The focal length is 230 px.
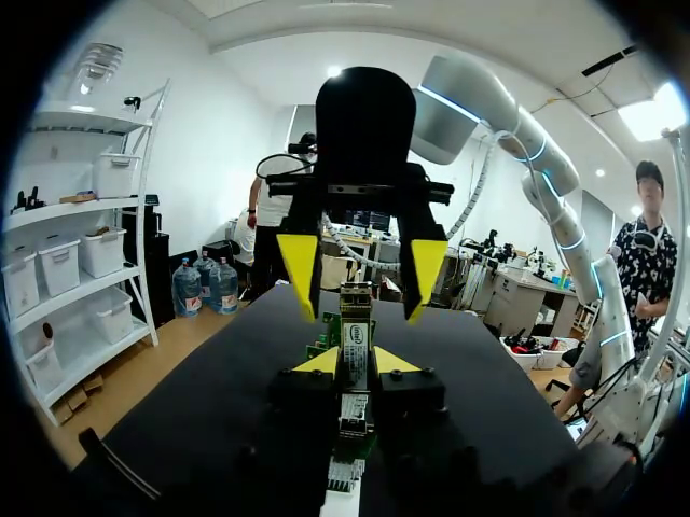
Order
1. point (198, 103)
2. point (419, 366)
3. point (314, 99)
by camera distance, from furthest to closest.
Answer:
point (314, 99)
point (198, 103)
point (419, 366)

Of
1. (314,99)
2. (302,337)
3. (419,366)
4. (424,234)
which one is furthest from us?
(314,99)

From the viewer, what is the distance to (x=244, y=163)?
8.295 feet

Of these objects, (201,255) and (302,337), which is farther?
(201,255)

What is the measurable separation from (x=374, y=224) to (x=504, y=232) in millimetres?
1911

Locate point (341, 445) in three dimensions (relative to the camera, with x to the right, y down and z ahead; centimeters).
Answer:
(-0.8, 10.7, 10.2)

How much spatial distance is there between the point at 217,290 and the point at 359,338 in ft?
6.51

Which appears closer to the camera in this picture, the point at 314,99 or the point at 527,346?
the point at 527,346

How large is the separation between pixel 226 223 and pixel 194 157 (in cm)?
98.4

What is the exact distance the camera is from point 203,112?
5.059 ft

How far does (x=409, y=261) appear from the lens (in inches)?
5.69

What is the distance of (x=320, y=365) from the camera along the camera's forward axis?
92 millimetres

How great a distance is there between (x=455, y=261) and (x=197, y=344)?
2890 mm

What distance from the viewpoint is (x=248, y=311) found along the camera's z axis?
1.670ft

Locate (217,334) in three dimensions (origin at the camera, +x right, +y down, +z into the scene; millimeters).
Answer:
(-282, 145, 385)

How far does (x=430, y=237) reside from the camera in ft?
0.49

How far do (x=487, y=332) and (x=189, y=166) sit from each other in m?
2.60

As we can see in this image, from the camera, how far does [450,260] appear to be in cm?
275.9

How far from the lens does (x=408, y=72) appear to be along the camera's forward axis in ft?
5.45

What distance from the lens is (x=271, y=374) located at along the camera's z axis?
1.064ft

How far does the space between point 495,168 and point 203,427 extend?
3664 mm

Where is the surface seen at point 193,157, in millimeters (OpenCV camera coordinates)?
(-1632, -1067, 1671)
